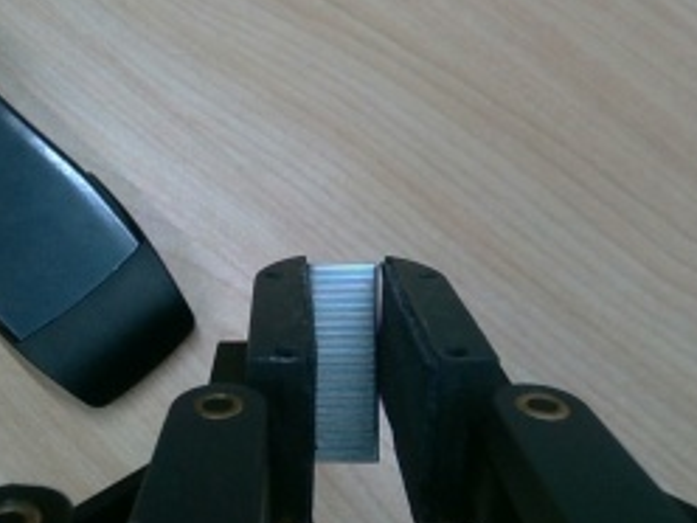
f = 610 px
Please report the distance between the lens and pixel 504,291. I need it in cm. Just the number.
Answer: 19.6
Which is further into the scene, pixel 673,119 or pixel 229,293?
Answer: pixel 673,119
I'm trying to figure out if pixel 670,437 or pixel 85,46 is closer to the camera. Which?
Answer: pixel 670,437
